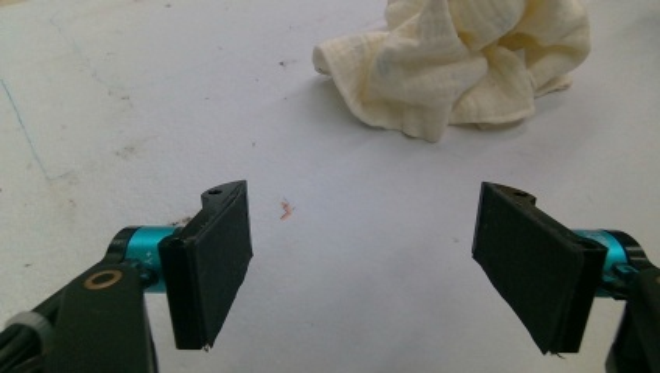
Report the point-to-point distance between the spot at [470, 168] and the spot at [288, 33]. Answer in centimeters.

The distance is about 19.5 centimetres.

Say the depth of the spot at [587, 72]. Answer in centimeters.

Around 26.3 centimetres.

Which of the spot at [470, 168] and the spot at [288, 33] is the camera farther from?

The spot at [288, 33] is further.

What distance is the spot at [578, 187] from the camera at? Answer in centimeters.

It's roughly 19.2 centimetres from the lens.

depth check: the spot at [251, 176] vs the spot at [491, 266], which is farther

That's the spot at [251, 176].

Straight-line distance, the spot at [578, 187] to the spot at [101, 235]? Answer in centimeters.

Roughly 25.9 centimetres in a straight line.

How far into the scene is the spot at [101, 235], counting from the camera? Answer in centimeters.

16.8 centimetres, roughly.

